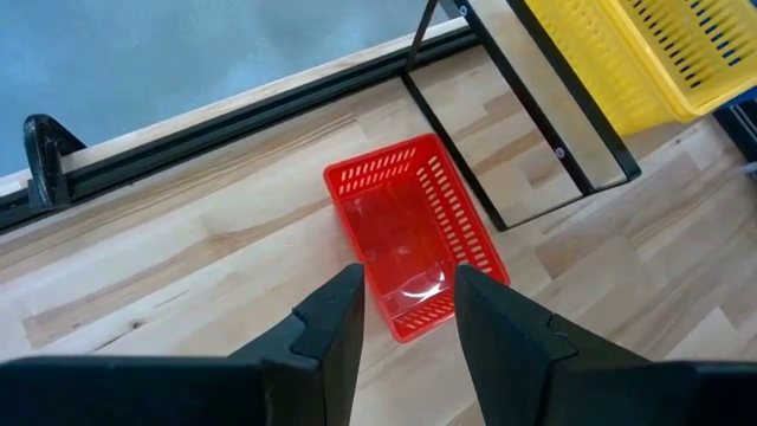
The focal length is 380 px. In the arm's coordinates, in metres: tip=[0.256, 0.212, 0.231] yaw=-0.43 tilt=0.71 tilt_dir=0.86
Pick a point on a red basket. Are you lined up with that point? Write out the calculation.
Red basket: pixel (408, 232)
Where the gripper would land if lowered straight down: (329, 325)
Gap right in the picture ≈ 0.072 m
Gap up in the picture ≈ 0.089 m
Picture right, in the arm's axes = (cos(yaw), sin(yaw)) = (cos(-0.43), sin(-0.43)) = (0.909, -0.417)
Picture up, in the arm's axes = (-sin(yaw), cos(yaw)) = (0.417, 0.909)
Move = gap right · picture right + gap up · picture up = 0.072 · (0.909, -0.417) + 0.089 · (0.417, 0.909) = (0.103, 0.051) m
Target = tip + move = (0.256, 0.212) + (0.103, 0.051) = (0.359, 0.263) m
Length of the move = √(0.103² + 0.051²) = 0.115 m
Lined up (within 0.02 m)? 0.115 ≥ 0.02, so no
